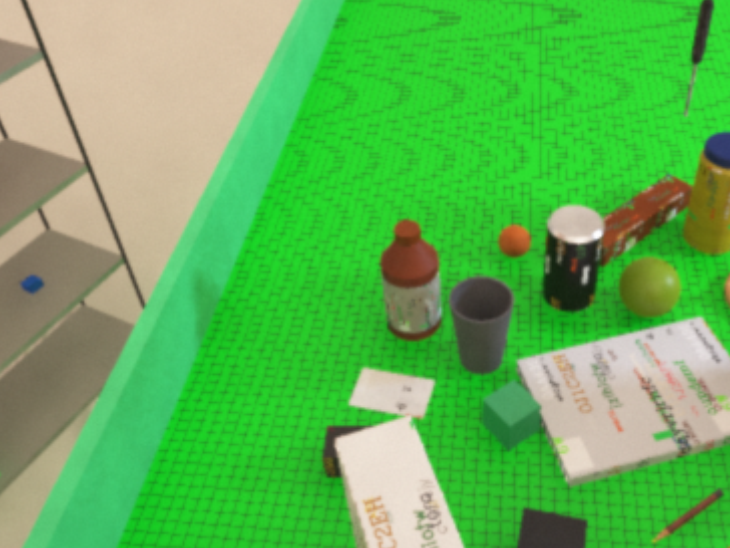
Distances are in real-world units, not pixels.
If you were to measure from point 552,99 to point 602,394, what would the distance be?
0.632 metres

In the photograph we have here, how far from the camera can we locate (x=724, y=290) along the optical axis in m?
0.958

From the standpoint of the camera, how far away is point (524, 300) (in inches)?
39.09

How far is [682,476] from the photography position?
79.5cm

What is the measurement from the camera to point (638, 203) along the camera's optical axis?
3.453ft

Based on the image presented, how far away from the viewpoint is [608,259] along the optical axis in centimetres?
101.9

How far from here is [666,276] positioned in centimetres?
90.6

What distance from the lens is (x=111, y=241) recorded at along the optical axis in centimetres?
254.2

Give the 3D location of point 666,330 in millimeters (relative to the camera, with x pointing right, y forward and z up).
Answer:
(353, 914, -66)

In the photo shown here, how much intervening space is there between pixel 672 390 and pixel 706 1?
0.410m

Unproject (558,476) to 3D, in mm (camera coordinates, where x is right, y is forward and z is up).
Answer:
(197, 811, -206)

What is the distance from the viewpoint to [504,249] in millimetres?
1032
